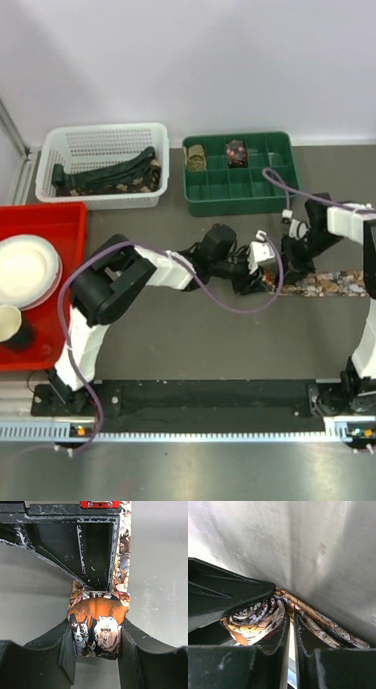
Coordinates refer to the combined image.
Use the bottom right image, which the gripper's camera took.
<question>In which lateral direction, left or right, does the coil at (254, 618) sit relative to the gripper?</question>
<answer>Left.</answer>
